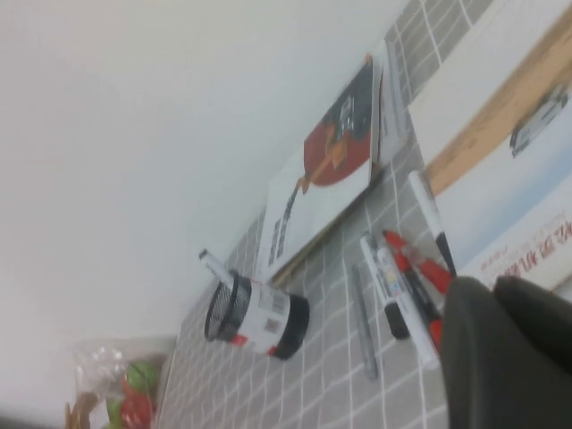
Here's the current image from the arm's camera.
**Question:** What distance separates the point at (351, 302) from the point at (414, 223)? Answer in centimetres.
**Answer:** I get 11.1 cm.

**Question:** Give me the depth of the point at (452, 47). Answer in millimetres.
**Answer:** The camera is 556 mm from the point at (452, 47).

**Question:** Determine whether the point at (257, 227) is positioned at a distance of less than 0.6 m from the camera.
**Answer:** no

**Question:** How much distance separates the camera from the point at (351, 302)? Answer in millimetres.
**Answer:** 554 mm, roughly.

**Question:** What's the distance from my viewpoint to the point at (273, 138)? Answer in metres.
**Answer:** Around 0.921 m.

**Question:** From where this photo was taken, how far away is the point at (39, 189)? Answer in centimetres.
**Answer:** Roughly 104.9 cm.

